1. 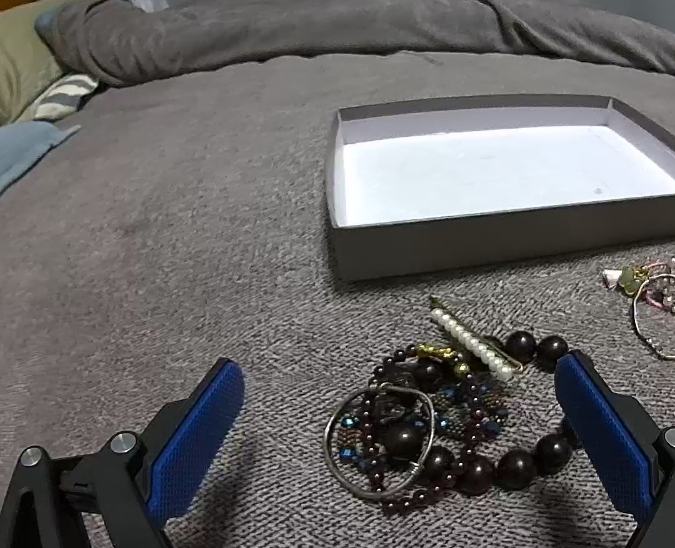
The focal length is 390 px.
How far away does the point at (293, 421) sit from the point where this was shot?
15.0cm
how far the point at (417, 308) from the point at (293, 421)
8.3cm
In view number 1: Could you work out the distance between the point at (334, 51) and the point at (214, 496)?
70.5cm
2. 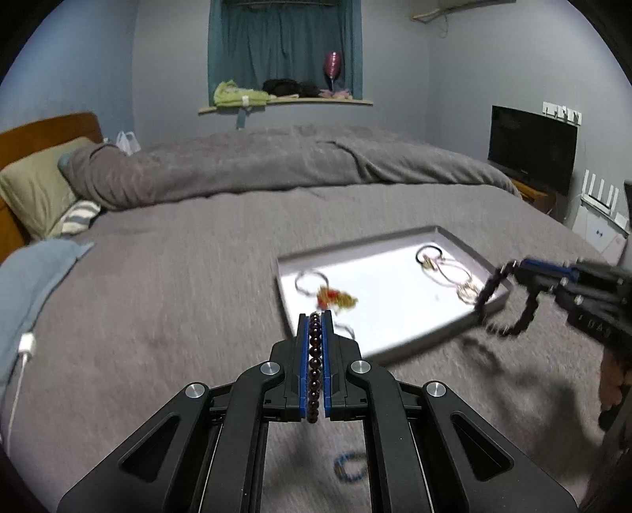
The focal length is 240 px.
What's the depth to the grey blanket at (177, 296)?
31.3cm
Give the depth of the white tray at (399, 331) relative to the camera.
25.9cm
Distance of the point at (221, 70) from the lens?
161.0cm
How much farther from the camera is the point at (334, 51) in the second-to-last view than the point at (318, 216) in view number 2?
10.6cm
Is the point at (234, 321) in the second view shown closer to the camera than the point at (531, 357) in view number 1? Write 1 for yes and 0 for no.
0
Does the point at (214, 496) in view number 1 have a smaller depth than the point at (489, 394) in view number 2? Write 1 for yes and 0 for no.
1
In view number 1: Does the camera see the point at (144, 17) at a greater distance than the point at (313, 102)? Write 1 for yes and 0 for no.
1
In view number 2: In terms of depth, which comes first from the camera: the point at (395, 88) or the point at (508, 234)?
The point at (508, 234)
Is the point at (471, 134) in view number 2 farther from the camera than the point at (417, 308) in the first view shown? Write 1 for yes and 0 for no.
1
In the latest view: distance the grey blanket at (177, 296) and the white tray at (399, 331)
30.3cm
